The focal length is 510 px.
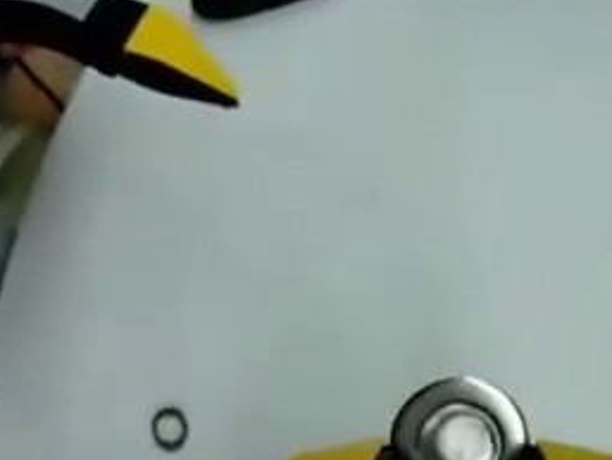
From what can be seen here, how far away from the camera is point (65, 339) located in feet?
0.755

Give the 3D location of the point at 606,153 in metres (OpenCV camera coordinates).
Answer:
(0.162, -0.043, 0.239)

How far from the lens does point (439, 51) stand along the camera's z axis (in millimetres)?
289

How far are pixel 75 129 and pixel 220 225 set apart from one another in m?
0.132

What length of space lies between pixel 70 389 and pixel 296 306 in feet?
0.395

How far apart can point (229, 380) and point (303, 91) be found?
0.163 m

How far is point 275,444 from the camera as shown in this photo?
195mm

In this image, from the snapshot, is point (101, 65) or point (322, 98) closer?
point (101, 65)

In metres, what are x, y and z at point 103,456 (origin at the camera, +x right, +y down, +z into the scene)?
(-0.098, 0.099, 0.201)

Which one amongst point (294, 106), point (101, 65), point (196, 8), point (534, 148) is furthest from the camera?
point (196, 8)

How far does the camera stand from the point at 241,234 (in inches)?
9.59

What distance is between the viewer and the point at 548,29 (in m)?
0.291

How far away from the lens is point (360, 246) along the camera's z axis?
232 millimetres

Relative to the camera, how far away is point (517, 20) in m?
0.297

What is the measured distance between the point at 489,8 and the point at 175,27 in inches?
9.14

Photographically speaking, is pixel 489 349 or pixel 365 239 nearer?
pixel 489 349

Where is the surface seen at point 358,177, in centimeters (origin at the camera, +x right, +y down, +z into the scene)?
(2.6, -2.6, 25.0)

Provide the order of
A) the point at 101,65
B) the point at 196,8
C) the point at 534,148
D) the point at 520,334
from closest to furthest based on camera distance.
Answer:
1. the point at 101,65
2. the point at 520,334
3. the point at 534,148
4. the point at 196,8

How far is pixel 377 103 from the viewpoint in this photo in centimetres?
27.3

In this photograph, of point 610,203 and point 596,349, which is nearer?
point 596,349

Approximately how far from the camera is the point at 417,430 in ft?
0.409

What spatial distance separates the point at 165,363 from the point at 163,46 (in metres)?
0.133

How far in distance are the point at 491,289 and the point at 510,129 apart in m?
0.096
